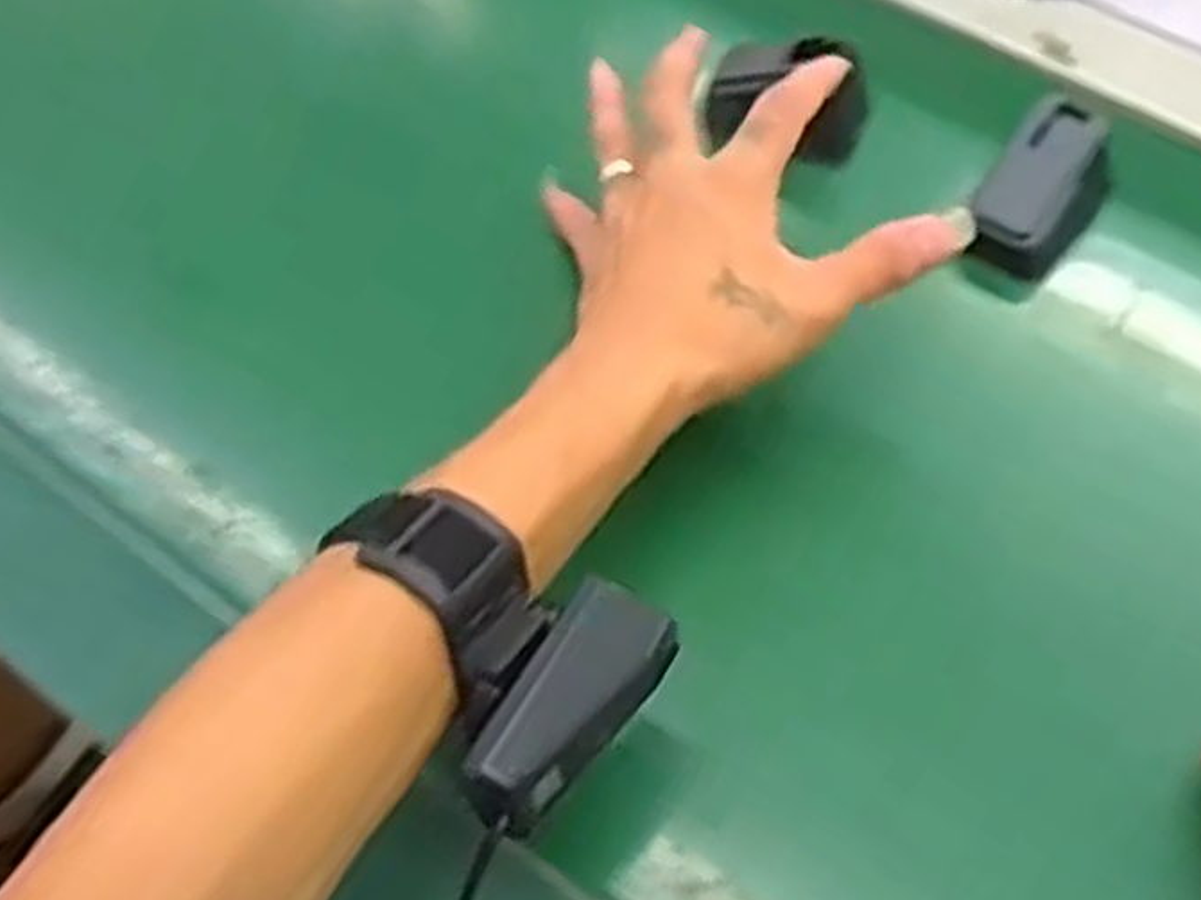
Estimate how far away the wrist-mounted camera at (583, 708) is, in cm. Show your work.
Edges: (640, 600), (488, 827)
Physical size: about 7.5 cm
Size in pixels = sqrt((640 - 488)^2 + (827 - 600)^2) = 273 px
Focal length: about 1350 px
Distance from the camera = focal length * physical size / size in pixels = 1350 * 7.5 / 273 = 37.1 cm
